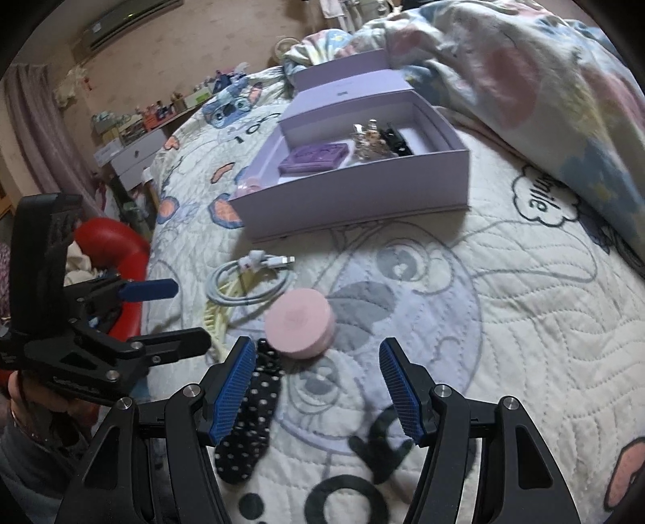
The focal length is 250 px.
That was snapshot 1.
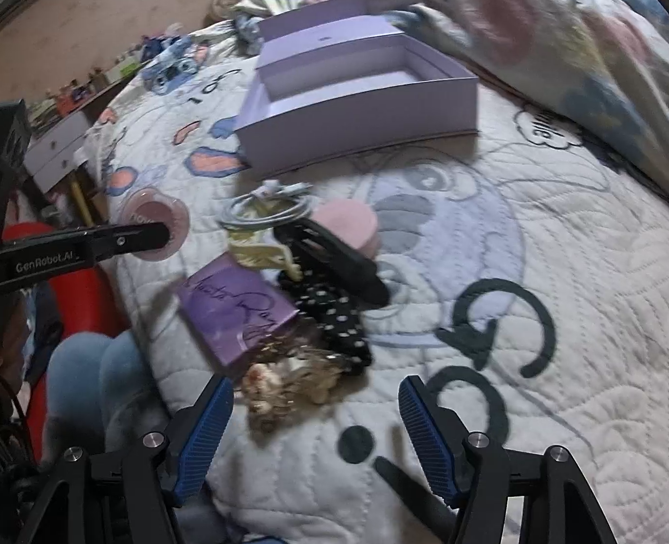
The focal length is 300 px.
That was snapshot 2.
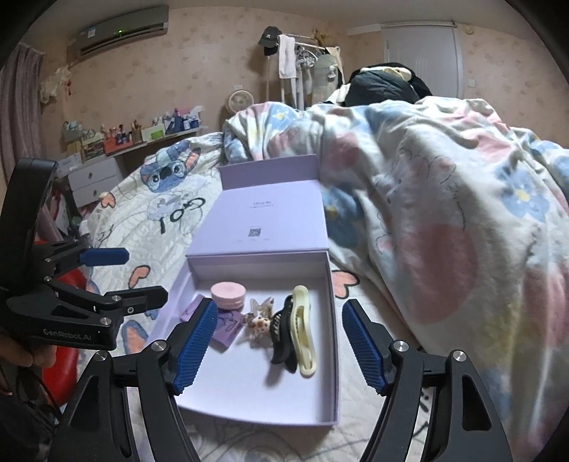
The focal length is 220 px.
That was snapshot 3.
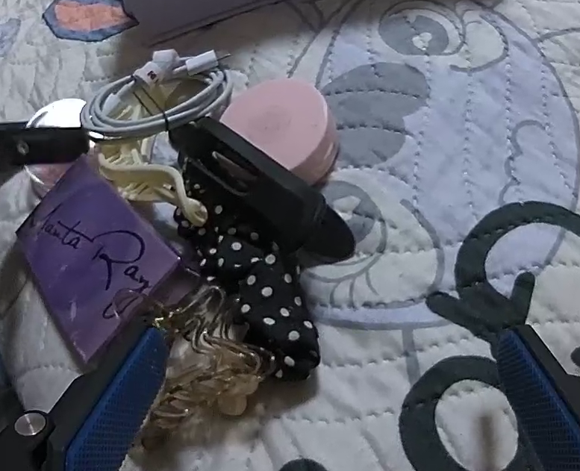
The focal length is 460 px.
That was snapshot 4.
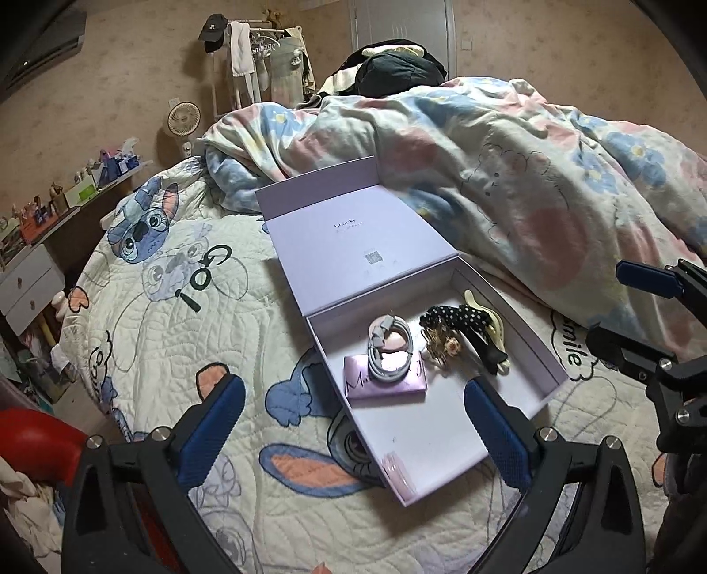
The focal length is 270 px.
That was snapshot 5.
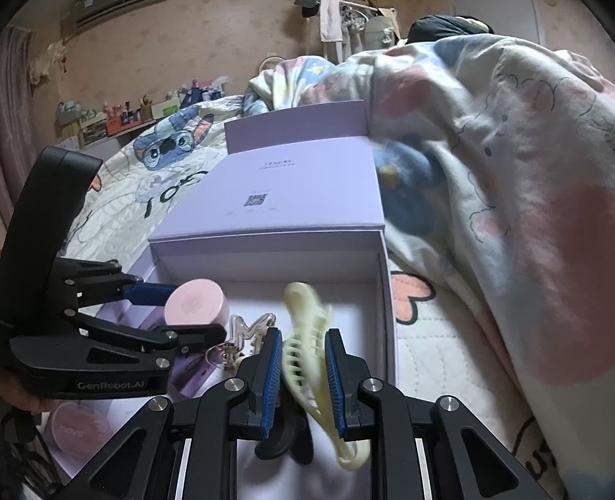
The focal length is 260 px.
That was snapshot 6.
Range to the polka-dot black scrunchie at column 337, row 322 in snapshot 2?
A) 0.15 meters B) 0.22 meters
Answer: A
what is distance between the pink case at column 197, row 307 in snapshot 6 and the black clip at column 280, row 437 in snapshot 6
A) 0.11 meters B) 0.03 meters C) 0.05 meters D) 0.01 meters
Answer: A
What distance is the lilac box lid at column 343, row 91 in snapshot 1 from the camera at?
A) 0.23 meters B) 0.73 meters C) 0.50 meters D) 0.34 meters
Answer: D
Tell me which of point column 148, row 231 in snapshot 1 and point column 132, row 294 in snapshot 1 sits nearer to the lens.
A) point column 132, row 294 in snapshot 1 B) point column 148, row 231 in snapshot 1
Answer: A
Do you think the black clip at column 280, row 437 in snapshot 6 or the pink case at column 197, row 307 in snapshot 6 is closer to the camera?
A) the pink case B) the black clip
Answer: B
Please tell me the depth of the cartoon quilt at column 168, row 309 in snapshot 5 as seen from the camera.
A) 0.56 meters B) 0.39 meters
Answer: B
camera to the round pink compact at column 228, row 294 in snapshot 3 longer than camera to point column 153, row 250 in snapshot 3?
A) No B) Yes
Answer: A
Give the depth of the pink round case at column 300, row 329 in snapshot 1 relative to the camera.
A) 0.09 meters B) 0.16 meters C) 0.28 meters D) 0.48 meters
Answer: B
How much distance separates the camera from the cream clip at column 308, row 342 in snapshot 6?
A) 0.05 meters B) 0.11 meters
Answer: B
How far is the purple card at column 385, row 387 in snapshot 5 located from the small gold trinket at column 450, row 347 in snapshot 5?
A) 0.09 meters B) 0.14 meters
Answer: A
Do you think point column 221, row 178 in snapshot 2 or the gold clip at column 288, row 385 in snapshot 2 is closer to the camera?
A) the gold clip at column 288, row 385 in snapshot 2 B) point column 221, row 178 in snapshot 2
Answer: A
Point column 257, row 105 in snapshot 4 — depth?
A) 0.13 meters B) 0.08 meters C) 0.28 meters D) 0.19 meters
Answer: D
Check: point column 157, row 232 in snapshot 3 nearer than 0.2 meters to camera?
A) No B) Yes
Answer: A
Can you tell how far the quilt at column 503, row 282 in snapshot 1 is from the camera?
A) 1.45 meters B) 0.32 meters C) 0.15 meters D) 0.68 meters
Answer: C
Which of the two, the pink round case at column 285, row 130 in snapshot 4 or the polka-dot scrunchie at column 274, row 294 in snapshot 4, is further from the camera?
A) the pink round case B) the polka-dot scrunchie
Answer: A
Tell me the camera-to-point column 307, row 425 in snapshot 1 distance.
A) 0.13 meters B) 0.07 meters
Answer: A
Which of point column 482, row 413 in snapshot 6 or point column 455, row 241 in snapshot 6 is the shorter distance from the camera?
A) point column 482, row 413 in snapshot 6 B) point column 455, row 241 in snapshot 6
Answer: A
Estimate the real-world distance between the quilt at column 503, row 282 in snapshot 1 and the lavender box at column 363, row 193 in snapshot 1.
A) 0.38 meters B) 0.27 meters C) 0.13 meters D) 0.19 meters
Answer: C
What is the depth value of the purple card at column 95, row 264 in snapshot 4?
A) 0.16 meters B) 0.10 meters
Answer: A
